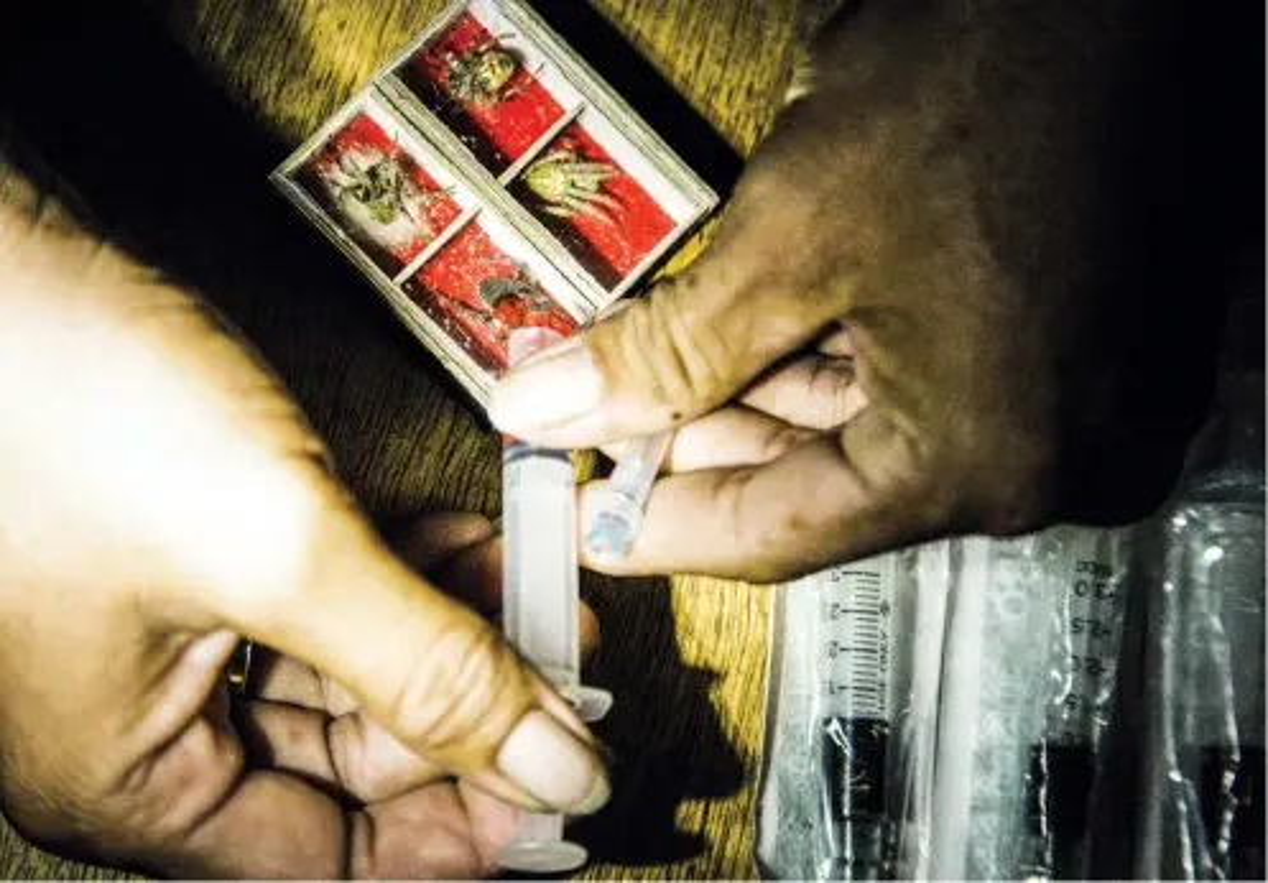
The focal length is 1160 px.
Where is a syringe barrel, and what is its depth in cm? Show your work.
Location: (539, 544)
Opposite edges: (526, 330), (557, 685)
Size in pixels = sqrt((557 - 526)**2 + (685 - 330)**2) = 356 px
Physical size ~ 6.3 cm
Distance = focal length * physical size / size in pixels = 1160 * 6.3 / 356 = 20.5 cm
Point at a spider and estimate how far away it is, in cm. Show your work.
Location: (381, 187)
Opposite edges: (335, 164), (432, 230)
Size in pixels = sqrt((432 - 335)**2 + (230 - 164)**2) = 117 px
Physical size ~ 2.4 cm
Distance = focal length * physical size / size in pixels = 1160 * 2.4 / 117 = 23.8 cm
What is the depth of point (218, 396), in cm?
18.2
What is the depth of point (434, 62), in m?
0.247
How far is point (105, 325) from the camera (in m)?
0.183
